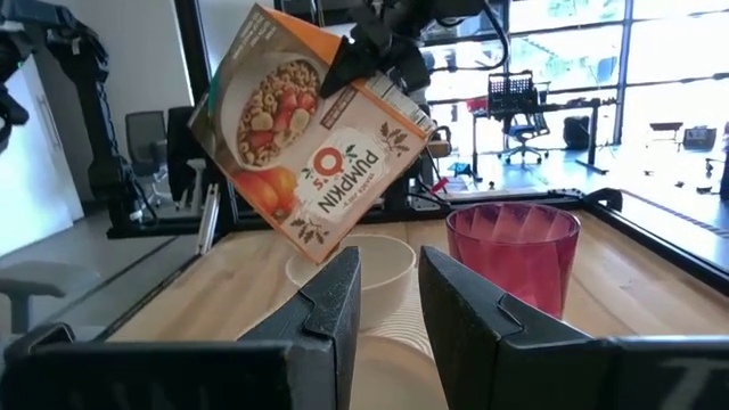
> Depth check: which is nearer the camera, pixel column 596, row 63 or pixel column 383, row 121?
pixel column 383, row 121
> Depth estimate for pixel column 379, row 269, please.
approximately 48.3 centimeters
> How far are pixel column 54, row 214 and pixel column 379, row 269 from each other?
approximately 416.4 centimeters
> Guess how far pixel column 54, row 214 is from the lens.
approximately 348.5 centimeters
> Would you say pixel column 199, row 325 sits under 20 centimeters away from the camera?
no
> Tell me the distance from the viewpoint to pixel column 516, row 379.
approximately 5.4 centimeters
